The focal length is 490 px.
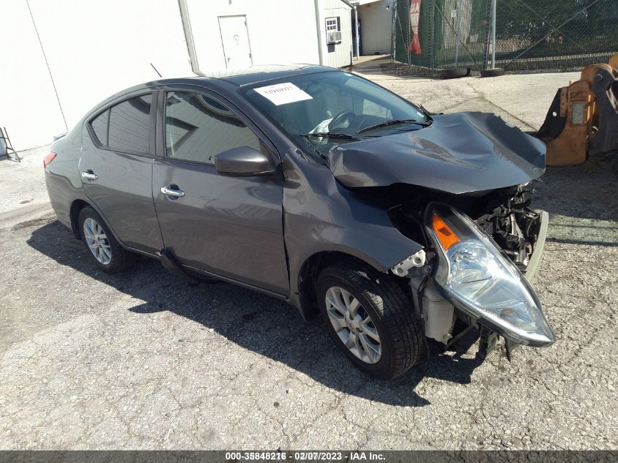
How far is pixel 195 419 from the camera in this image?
283 cm

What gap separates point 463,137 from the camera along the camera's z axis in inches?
125

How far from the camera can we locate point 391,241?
2557mm

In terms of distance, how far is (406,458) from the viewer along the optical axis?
242 cm

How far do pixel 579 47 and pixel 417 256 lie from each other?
13.5 m

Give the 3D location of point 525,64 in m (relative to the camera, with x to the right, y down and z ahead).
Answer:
(6.11, -4.72, 13.87)

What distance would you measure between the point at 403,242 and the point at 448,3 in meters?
14.9

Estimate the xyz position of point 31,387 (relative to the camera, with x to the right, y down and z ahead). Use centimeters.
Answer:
(-185, 104, 328)

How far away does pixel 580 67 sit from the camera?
13.3 meters

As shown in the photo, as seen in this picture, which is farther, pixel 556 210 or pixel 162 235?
pixel 556 210

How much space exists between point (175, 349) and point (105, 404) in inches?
23.7

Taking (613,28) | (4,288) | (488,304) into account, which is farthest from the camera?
(613,28)

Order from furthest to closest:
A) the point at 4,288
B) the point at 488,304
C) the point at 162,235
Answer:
the point at 4,288, the point at 162,235, the point at 488,304

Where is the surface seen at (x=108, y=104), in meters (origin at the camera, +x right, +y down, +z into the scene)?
(-1.79, -1.13, 4.37)

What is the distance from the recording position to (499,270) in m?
2.54

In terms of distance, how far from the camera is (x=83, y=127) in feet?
15.3

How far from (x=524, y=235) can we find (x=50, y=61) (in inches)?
408

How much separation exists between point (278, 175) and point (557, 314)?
6.93ft

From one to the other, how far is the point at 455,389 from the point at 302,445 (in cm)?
93

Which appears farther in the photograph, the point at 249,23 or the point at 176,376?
the point at 249,23

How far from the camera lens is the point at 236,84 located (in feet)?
11.4

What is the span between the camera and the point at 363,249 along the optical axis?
2.62 m

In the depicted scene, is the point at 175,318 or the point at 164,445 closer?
the point at 164,445
